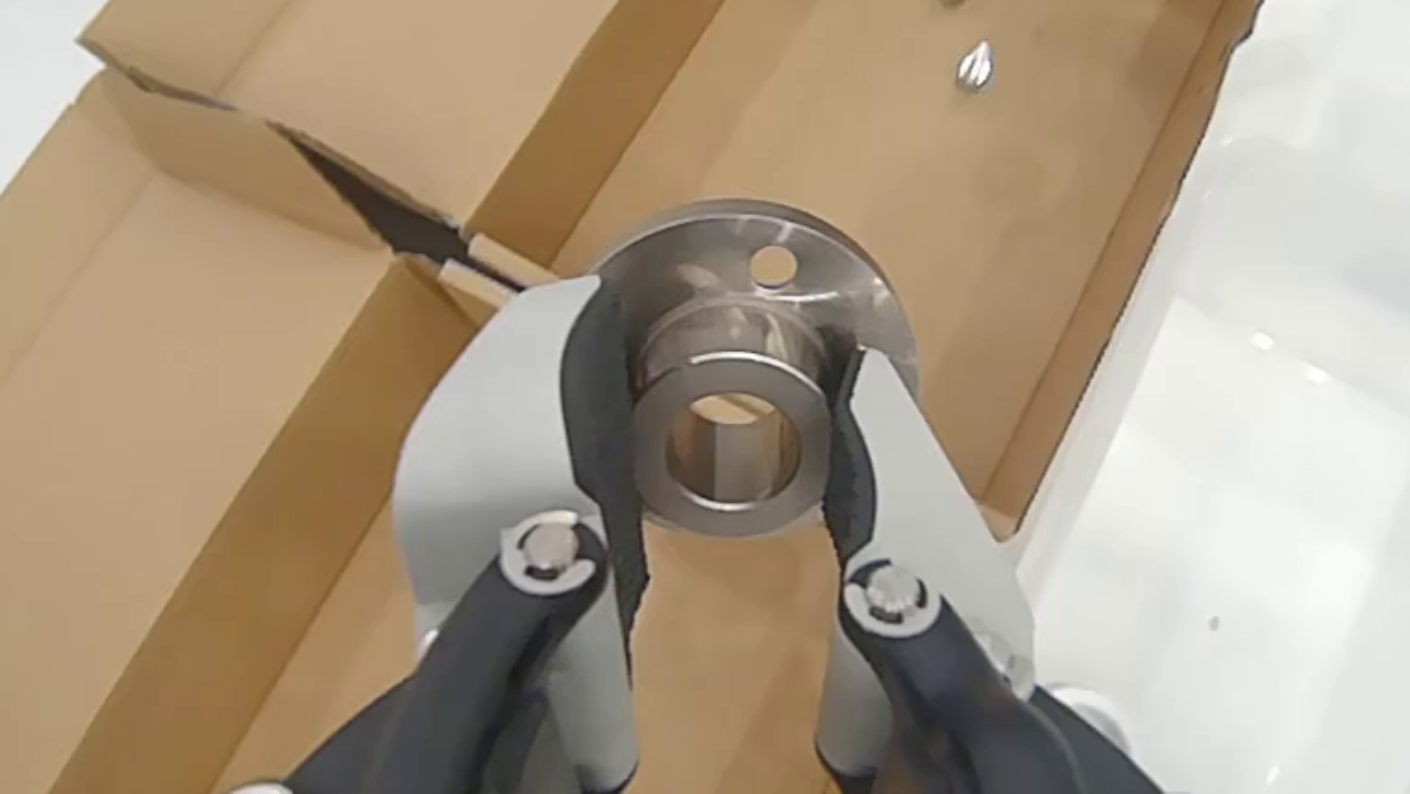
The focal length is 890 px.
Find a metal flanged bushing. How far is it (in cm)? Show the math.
Position in the image: (715, 374)
Opposite edges: (735, 200), (796, 520)
Size in the image = sqrt((796 - 735)^2 + (520 - 200)^2) = 326 px
Actual size: about 5.1 cm
Distance from the camera = focal length * actual size / size in the image = 890 * 5.1 / 326 = 13.9 cm
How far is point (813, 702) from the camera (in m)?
0.328
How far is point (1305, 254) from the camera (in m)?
0.325
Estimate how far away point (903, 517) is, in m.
0.101
